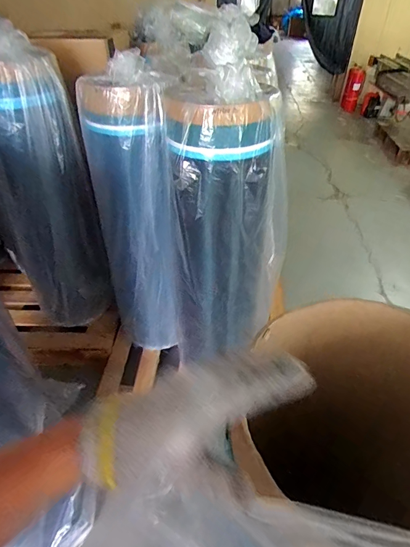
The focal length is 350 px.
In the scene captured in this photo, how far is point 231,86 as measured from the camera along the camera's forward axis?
863 mm

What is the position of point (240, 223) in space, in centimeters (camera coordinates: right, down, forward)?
(10.1, -14.2, 100.4)

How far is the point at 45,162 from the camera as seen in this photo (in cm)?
116.7

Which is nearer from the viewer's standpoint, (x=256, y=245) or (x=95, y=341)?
(x=256, y=245)

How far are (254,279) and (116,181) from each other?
0.550 metres

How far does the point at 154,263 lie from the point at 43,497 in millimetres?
1019

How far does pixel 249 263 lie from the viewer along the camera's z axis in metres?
1.110

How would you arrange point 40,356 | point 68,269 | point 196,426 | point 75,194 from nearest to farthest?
point 196,426, point 75,194, point 68,269, point 40,356

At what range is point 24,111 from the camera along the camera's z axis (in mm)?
1065

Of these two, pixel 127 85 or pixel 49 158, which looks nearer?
pixel 127 85

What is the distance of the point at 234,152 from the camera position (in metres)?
0.873

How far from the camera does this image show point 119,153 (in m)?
1.045

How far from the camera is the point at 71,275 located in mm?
1537

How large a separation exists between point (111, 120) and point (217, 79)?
1.091ft

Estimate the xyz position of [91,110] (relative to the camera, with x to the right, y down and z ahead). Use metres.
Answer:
(-0.334, -0.478, 1.032)

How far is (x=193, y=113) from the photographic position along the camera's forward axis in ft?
2.729

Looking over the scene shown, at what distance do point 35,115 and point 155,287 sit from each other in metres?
0.687

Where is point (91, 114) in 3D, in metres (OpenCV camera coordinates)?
(-0.336, -0.471, 1.039)

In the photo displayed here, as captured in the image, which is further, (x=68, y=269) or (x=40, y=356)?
(x=40, y=356)

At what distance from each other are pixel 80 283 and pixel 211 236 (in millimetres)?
826

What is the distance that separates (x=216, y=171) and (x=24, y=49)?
656 millimetres

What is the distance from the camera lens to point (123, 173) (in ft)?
3.625

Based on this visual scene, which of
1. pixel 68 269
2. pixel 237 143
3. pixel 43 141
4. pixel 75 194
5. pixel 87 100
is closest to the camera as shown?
pixel 237 143
